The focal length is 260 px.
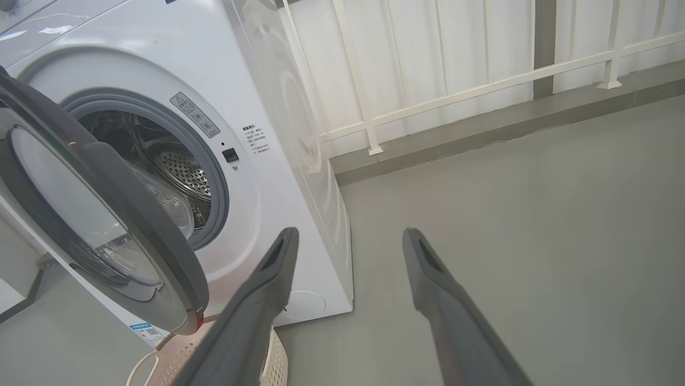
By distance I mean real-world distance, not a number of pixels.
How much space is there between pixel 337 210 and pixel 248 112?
1.210 feet

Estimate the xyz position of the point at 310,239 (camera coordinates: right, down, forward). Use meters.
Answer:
(-0.060, 0.090, 0.485)

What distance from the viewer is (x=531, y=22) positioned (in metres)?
0.95

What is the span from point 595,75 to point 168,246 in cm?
155.2

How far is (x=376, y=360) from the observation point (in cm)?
48.8

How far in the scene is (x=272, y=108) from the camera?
0.41 metres

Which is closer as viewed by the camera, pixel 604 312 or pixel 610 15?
pixel 604 312

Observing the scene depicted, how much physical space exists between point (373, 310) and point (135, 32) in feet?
2.10

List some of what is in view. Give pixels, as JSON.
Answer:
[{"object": "perforated steel drum", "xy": [184, 171]}]

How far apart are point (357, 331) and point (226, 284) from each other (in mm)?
290

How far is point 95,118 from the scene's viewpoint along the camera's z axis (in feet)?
1.36

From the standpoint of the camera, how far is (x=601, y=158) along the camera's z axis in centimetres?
77.0

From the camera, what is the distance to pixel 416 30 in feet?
3.16

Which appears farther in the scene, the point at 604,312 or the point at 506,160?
the point at 506,160

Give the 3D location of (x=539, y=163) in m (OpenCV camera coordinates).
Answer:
(0.649, -0.091, 0.859)

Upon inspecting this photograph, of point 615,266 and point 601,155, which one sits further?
point 601,155

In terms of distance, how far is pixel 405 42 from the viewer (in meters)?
0.98

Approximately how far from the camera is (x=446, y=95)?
1068mm
